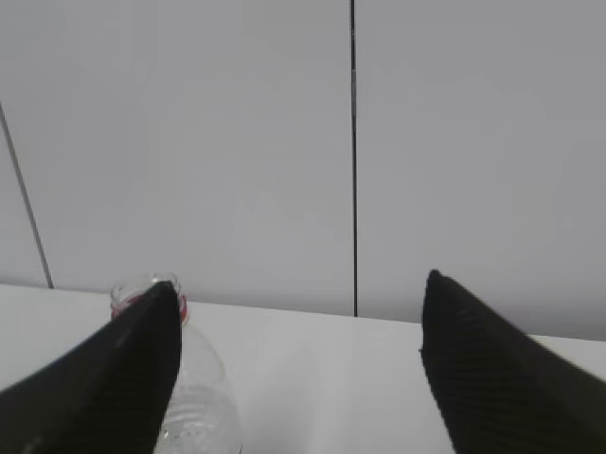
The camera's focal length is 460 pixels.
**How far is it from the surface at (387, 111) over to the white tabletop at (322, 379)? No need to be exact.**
Around 26cm, point to point.

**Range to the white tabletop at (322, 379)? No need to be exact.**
The white tabletop at (322, 379) sits about 44cm away.

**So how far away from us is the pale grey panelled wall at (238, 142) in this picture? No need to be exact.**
48cm, roughly.

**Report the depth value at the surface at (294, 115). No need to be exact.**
I'd say 46cm.

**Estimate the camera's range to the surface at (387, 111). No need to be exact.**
The camera is 44cm from the surface at (387, 111).

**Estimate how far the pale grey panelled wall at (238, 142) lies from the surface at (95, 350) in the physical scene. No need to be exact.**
Around 41cm.

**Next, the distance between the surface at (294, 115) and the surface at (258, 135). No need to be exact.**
I'd say 4cm.

